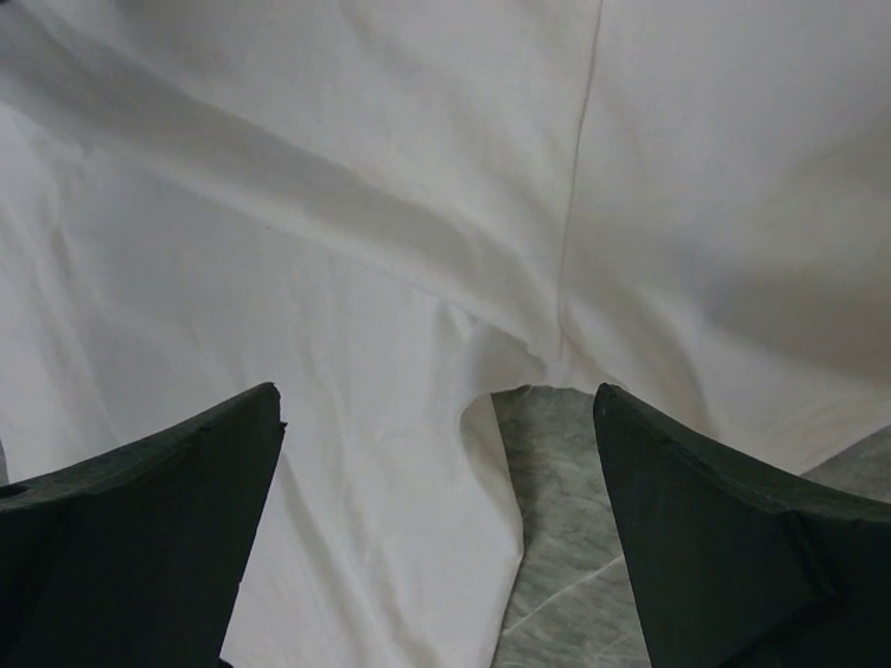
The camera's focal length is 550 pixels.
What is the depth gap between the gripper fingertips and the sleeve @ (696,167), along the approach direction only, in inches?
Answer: 2.6 in forward.
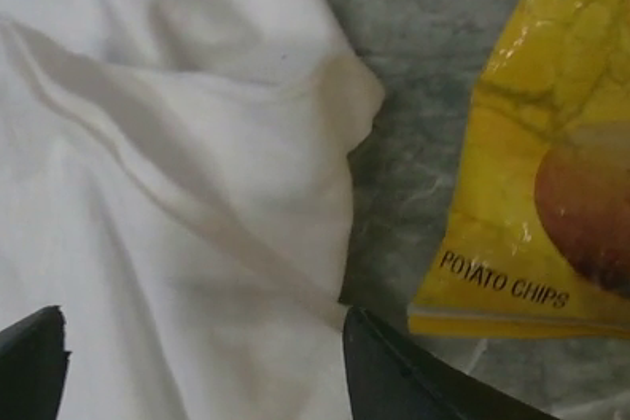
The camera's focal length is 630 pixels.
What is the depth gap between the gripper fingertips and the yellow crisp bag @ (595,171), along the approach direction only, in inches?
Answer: 1.2 in forward.
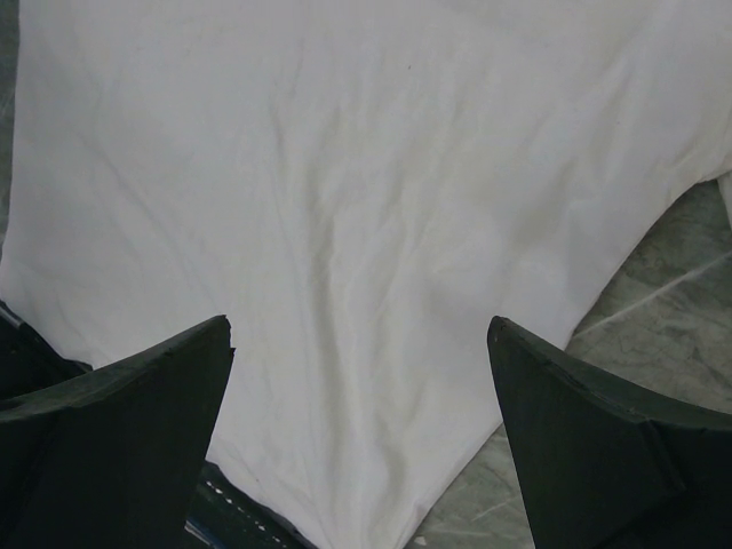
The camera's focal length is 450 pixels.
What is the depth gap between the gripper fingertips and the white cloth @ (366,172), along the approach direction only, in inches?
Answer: 5.3 in forward.
